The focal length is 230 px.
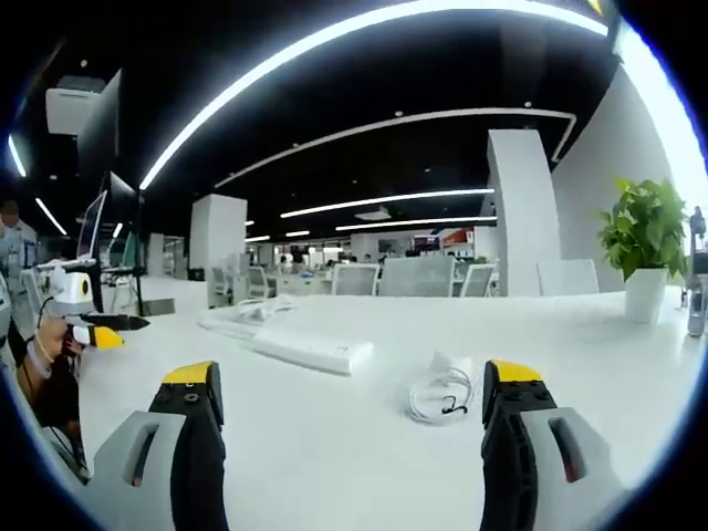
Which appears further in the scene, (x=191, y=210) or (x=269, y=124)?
(x=191, y=210)

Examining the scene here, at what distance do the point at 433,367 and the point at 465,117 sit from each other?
10.097 feet

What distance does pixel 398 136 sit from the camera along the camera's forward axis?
2.864 m

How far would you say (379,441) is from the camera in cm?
16.4

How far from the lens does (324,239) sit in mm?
4808

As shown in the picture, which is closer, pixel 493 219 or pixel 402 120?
pixel 402 120

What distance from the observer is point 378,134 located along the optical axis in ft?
9.395

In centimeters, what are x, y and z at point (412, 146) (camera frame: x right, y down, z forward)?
(88.6, -175.0, 307.5)

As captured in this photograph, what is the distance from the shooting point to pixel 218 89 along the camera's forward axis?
163.8 cm

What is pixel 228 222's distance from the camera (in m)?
4.463

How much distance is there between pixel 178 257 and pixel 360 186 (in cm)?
472.2

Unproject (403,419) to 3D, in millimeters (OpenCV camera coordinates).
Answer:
(51, 155, 193)

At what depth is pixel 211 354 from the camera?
32.9cm

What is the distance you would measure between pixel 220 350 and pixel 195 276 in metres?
4.785

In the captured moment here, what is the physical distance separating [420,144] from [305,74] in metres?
1.927

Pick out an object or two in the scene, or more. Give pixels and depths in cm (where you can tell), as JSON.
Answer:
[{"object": "power strip", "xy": [312, 350], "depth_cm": 33.1}, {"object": "coiled cable", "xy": [440, 394]}, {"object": "plant", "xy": [645, 246]}]

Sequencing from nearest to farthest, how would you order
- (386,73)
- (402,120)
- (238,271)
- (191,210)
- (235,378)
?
(235,378) → (386,73) → (402,120) → (238,271) → (191,210)

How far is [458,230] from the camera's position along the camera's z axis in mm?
4210
